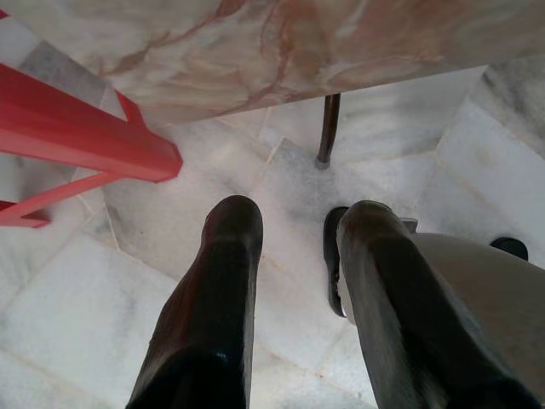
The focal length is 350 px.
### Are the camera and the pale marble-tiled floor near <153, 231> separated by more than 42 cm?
Yes

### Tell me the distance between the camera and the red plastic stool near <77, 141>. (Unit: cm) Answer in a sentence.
The red plastic stool near <77, 141> lies at roughly 40.4 cm from the camera.

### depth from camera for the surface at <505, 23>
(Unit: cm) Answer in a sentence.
As far as I can tell, the surface at <505, 23> is 27.2 cm from the camera.

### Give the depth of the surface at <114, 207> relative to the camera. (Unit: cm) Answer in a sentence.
In this image, the depth of the surface at <114, 207> is roughly 66.5 cm.

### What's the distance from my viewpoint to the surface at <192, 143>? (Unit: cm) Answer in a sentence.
Seen from the camera, the surface at <192, 143> lies at a depth of 65.4 cm.

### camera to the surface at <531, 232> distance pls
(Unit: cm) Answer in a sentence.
The photo places the surface at <531, 232> at a depth of 61.4 cm.

